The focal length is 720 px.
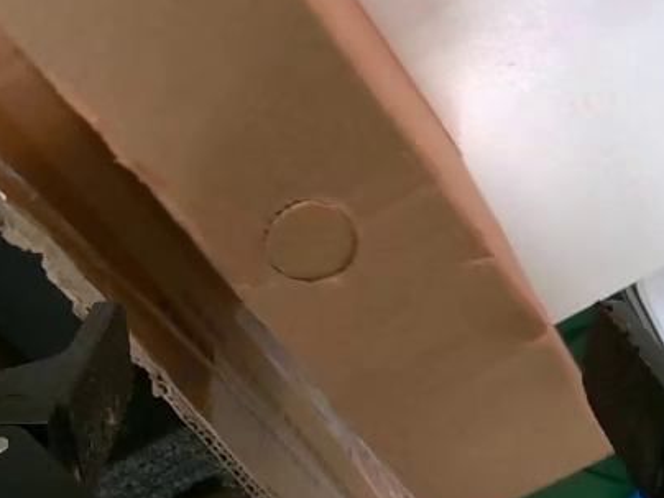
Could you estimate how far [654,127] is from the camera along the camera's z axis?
1.339 feet

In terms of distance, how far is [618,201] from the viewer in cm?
43.0

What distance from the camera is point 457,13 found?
377 mm

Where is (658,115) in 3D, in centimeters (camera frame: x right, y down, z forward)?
(17.9, -7.3, 40.6)

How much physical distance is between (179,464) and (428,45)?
0.870ft

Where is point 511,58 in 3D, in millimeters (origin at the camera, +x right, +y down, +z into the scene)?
(95, -101, 389)

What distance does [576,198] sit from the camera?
428mm

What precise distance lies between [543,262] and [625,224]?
52 millimetres

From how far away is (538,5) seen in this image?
0.377 metres

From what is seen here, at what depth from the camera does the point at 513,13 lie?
378mm

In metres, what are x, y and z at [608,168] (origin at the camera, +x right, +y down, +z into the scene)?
(0.158, -0.046, 0.420)

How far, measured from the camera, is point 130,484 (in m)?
0.396

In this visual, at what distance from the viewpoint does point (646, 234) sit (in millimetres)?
440

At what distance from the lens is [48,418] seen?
0.112 meters
